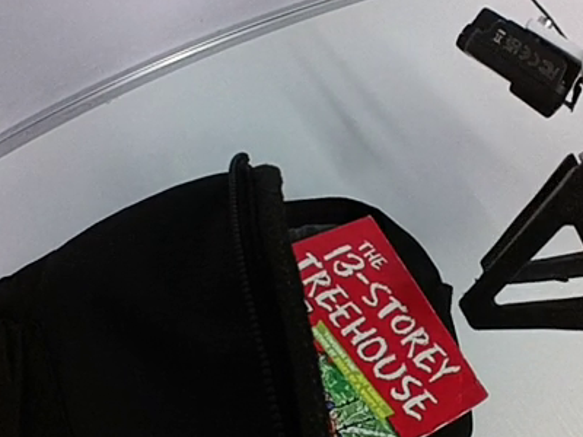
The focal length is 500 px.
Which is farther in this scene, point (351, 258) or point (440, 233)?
point (440, 233)

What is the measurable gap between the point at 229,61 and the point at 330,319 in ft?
1.078

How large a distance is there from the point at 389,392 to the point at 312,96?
0.305 metres

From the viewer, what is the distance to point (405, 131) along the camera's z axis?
43.5 cm

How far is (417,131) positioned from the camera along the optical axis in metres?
0.435

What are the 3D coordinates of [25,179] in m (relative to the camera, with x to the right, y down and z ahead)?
(-0.261, -0.039, 0.440)

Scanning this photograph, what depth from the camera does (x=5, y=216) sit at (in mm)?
422

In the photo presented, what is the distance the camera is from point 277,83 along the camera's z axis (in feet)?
1.552

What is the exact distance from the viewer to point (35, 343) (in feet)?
0.921

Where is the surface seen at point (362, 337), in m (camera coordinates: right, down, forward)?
(0.037, 0.062, 0.254)

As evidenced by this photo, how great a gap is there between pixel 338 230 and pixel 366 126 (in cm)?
17.9

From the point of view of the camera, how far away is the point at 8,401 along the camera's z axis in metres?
0.257

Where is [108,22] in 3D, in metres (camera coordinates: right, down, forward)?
(-0.189, -0.201, 0.462)

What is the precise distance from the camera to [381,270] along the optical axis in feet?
0.904

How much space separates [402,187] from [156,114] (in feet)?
0.798

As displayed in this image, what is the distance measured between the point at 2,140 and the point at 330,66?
36.3cm

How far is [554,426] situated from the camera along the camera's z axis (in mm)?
304

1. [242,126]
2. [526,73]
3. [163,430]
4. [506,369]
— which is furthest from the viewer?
[242,126]

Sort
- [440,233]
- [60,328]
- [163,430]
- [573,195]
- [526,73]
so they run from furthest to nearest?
1. [440,233]
2. [60,328]
3. [163,430]
4. [526,73]
5. [573,195]

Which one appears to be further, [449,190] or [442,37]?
[442,37]

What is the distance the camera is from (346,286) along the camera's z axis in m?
0.271

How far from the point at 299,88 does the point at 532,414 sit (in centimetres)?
35.2

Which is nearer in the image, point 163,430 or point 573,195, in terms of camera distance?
point 573,195
